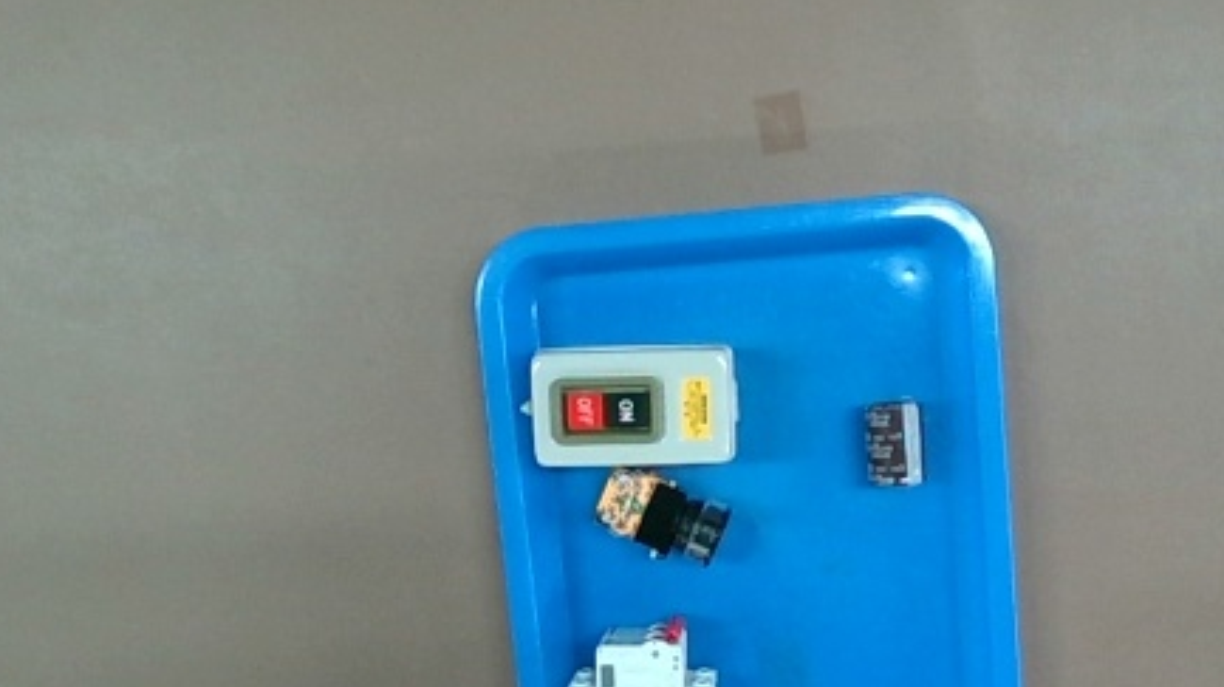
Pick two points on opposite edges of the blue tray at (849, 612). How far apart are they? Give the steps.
Actual size ≈ 25.9 cm
Edges: (504, 544), (1008, 502)
Size in pixels = sqrt((1008 - 504)^2 + (544 - 502)^2) = 506 px
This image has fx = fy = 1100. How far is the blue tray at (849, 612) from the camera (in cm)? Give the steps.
Distance from the camera = focal length * actual size / size in pixels = 1100 * 25.9 / 506 = 56.3 cm
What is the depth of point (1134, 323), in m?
0.58
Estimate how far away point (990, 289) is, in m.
0.55
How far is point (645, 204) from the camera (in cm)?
57.4
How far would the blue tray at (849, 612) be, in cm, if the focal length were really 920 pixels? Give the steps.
Distance from the camera = focal length * actual size / size in pixels = 920 * 25.9 / 506 = 47.1 cm
